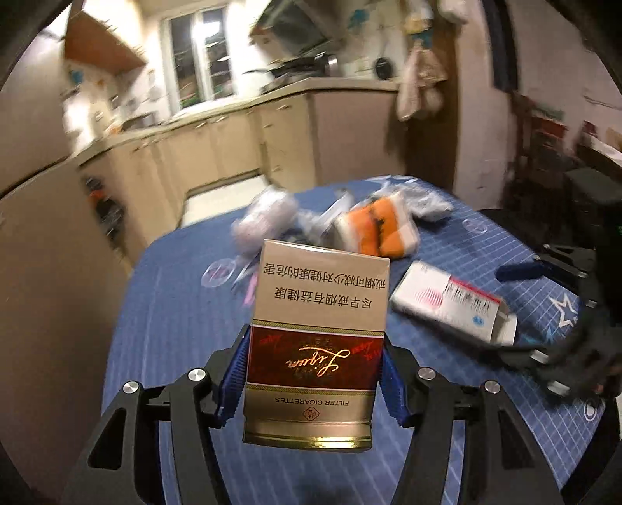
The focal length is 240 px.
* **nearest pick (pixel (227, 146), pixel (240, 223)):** Pixel (240, 223)
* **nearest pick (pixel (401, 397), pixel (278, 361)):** Pixel (401, 397)
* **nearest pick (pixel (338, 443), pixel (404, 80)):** Pixel (338, 443)
